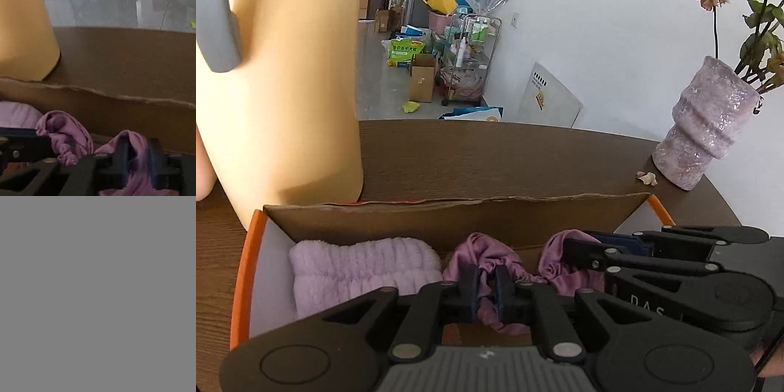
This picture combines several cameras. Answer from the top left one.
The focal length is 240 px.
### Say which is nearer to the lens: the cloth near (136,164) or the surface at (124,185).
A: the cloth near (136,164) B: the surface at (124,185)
B

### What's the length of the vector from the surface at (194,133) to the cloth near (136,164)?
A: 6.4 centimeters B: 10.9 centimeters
A

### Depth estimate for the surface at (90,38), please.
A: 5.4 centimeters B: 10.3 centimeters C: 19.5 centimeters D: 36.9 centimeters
D

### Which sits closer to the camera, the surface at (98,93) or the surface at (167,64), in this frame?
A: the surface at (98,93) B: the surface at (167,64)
A

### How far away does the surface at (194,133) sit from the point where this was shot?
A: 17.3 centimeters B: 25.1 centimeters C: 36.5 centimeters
A

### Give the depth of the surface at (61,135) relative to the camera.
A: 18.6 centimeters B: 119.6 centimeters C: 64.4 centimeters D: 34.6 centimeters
A

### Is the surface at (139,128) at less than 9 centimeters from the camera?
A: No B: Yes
A

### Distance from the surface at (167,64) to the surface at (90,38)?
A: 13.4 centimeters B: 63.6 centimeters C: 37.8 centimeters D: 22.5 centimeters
A

